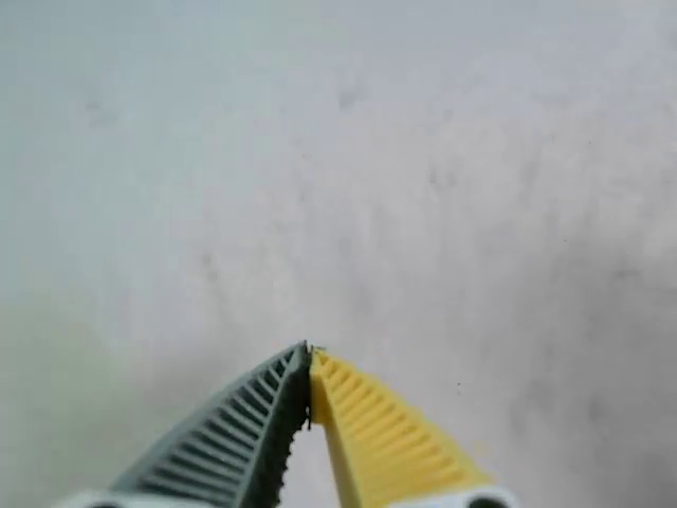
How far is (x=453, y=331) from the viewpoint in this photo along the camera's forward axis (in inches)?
7.77

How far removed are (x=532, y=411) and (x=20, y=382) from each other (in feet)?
0.694

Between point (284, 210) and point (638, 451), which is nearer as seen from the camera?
point (638, 451)

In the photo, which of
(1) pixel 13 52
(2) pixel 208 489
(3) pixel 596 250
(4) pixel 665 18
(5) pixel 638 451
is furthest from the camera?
(1) pixel 13 52

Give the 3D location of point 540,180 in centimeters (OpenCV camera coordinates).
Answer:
(9.5, -3.5, 22.6)

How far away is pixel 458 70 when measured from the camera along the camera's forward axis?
26.6cm

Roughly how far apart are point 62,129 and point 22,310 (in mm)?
115

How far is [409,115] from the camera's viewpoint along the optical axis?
255mm

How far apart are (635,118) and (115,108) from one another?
0.283m

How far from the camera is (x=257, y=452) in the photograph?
0.283 feet

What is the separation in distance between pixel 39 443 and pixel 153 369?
0.051 m

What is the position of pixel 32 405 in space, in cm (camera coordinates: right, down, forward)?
(-12.9, 6.3, 20.0)

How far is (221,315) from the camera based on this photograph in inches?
8.28

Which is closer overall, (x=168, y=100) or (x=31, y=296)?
(x=31, y=296)

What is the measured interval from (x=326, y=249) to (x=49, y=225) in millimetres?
146

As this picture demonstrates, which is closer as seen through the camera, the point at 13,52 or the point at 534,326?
the point at 534,326

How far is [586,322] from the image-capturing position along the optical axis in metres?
0.193

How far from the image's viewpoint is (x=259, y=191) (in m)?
0.241

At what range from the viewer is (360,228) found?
0.225m

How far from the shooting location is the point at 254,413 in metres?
0.097

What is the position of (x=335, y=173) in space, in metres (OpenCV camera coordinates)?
(-0.002, -0.041, 0.241)

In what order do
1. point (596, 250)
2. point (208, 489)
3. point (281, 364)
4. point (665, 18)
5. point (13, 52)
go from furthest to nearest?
point (13, 52), point (665, 18), point (596, 250), point (281, 364), point (208, 489)

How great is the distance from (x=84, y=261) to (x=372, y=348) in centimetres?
14.6
